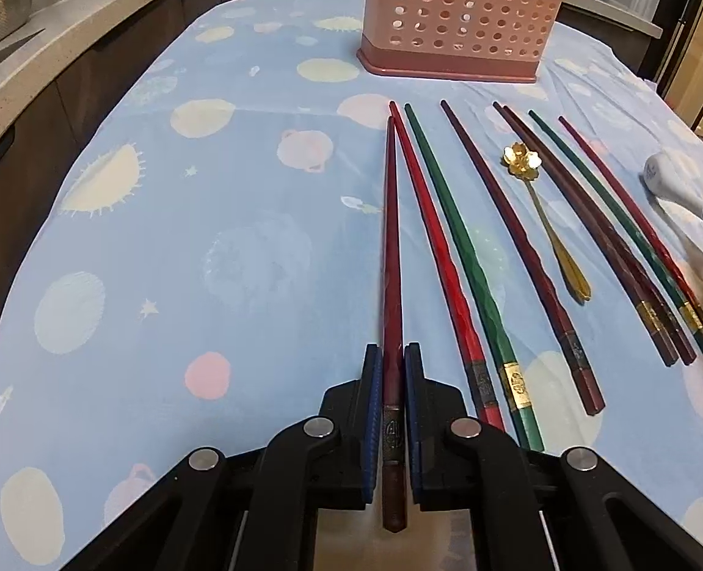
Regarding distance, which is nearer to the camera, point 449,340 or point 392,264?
point 449,340

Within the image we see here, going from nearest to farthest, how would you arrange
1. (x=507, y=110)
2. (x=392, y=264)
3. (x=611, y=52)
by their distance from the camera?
(x=392, y=264) → (x=507, y=110) → (x=611, y=52)

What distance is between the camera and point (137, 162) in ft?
0.69

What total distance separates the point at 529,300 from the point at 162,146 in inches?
9.44

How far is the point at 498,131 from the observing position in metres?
0.24

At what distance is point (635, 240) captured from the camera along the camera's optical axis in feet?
0.62

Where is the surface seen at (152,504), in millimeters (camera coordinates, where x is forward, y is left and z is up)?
(52, 36, -39)

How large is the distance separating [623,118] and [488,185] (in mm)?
252

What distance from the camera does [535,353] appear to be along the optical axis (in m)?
0.15

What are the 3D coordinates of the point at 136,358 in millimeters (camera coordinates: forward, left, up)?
(139, 92, -32)

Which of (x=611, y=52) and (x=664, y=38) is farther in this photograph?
(x=664, y=38)

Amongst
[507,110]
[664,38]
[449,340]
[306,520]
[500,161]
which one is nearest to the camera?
[306,520]

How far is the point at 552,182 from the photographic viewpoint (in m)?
0.22

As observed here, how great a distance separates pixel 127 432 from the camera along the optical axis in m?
0.12

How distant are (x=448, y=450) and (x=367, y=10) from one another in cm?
33.9

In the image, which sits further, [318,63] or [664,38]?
[664,38]

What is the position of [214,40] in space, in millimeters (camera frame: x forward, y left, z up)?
(329, 159, 262)

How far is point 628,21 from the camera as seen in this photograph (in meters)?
0.64

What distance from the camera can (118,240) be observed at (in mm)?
174

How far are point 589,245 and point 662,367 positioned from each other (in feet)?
0.27

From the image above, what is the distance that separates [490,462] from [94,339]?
164mm

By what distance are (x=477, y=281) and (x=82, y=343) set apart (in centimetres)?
18.7

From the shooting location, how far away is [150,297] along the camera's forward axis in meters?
0.16
